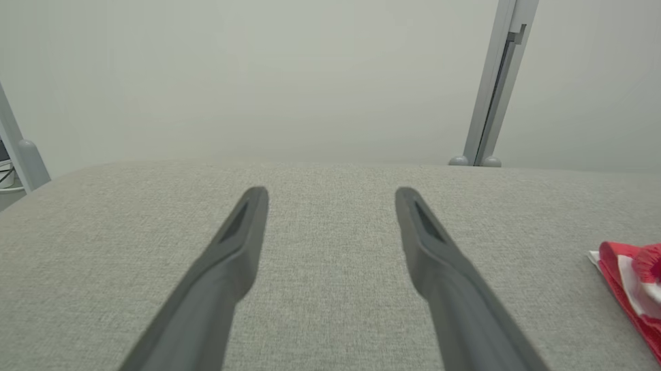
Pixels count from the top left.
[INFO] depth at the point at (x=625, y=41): 56.6 cm
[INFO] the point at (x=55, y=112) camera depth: 71.6 cm
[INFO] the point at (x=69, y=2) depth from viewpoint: 59.3 cm
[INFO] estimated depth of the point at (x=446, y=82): 62.8 cm
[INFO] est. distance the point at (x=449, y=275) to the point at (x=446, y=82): 62.7 cm
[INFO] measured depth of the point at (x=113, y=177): 40.0 cm
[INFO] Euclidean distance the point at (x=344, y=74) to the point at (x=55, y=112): 62.5 cm
